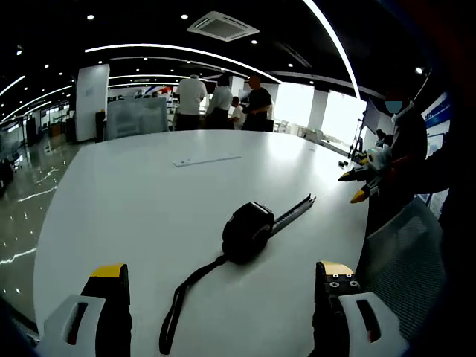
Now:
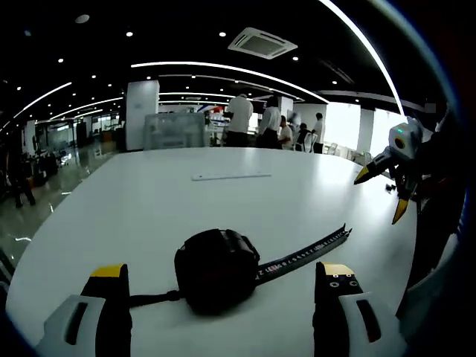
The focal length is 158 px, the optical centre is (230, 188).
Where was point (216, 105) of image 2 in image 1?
[165, 86]
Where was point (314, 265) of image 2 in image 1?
[297, 222]
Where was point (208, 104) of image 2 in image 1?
[156, 85]
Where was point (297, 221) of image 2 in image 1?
[275, 193]
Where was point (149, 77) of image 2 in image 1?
[100, 62]
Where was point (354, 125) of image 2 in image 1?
[306, 104]
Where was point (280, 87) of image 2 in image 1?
[233, 67]
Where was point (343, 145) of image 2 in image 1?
[294, 122]
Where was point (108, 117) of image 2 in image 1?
[57, 109]
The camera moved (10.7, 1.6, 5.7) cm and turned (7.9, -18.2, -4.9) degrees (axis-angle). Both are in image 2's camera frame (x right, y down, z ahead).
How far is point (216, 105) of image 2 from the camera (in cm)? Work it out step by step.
Match in image 1: (165, 86)
Lens distortion: too large to triangulate
Depth by eye ≈ 531.7 cm
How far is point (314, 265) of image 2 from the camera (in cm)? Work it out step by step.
Match in image 1: (297, 222)
Lens distortion: too large to triangulate
Depth by eye ≈ 19.4 cm
